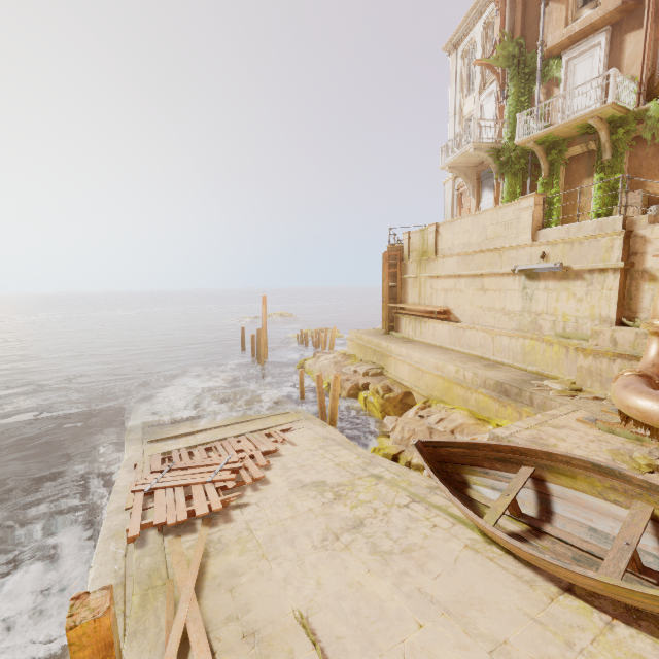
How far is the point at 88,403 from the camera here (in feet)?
65.0

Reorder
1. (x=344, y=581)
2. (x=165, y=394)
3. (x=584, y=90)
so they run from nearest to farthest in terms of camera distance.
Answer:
(x=344, y=581)
(x=584, y=90)
(x=165, y=394)

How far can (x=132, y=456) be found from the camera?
1130cm

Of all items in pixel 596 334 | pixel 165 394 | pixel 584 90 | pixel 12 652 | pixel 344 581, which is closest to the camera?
pixel 344 581

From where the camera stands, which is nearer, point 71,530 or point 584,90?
point 71,530

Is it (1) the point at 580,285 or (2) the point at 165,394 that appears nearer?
(1) the point at 580,285

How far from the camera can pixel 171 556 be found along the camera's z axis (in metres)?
5.70

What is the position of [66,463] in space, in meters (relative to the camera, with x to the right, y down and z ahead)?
(-10.33, 5.28, 12.94)

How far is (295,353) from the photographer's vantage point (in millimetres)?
32906

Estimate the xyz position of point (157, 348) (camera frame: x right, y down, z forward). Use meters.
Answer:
(-19.47, 2.15, 37.19)

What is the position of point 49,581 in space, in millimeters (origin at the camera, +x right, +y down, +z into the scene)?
(-6386, 5751, 7527)

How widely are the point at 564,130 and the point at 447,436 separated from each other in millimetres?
13195

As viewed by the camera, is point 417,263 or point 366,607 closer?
point 366,607

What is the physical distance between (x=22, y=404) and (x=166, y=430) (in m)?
13.4

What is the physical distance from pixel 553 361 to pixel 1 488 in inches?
731

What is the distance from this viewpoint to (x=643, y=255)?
320 inches

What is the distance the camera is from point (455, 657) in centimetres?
350

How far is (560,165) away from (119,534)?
20.4m

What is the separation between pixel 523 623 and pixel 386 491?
3474 millimetres

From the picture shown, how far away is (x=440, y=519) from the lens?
5.91 meters

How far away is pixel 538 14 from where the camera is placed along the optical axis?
15242 millimetres

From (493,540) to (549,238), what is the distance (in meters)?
9.02

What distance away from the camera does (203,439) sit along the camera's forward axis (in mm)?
12469
